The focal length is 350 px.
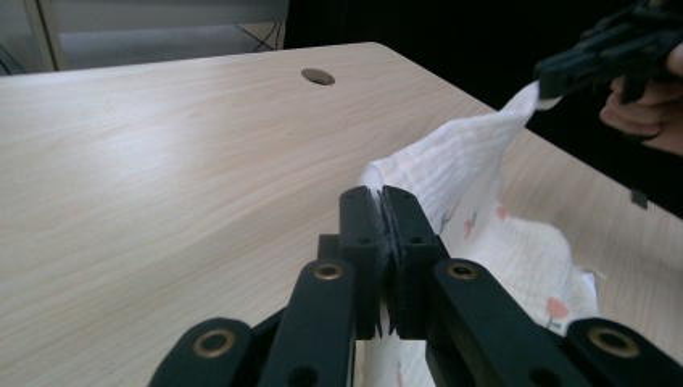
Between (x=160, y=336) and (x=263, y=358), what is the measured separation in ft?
0.55

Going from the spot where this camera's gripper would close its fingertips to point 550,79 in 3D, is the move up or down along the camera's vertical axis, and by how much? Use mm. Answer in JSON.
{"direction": "up", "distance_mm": 90}

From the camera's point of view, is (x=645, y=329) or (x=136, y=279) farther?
(x=645, y=329)

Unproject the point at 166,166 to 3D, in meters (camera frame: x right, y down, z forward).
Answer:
(-0.145, -0.022, 0.290)

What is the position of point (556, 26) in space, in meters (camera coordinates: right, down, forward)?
(0.556, -0.433, 0.898)

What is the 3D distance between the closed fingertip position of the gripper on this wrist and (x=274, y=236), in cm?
16.8

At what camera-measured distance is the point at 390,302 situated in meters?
0.08

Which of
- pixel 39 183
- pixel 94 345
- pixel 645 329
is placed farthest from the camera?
pixel 645 329

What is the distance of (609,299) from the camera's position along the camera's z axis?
320mm

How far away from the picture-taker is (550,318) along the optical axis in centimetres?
26.2

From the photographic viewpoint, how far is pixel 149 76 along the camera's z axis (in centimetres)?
37.7

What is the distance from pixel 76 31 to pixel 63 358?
1.45 metres

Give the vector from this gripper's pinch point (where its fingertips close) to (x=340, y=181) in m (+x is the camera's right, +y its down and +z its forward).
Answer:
(-0.011, -0.019, 0.226)

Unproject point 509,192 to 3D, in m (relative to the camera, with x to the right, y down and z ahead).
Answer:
(0.197, -0.001, 0.409)

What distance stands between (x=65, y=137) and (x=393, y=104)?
0.38m

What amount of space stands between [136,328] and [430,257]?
0.19 meters

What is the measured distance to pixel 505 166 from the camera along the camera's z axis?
45.5 centimetres

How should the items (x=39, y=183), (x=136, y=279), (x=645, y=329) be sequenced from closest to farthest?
1. (x=136, y=279)
2. (x=39, y=183)
3. (x=645, y=329)

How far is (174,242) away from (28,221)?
8.9cm

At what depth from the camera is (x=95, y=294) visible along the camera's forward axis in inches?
7.93

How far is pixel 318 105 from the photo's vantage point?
0.43 m

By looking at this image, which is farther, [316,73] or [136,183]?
[316,73]

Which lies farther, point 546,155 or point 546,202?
point 546,155

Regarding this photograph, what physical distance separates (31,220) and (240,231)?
0.13 meters

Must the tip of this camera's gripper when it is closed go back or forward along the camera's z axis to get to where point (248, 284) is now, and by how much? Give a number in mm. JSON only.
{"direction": "forward", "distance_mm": 119}

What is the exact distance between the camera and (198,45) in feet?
5.79

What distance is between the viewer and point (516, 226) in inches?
13.02
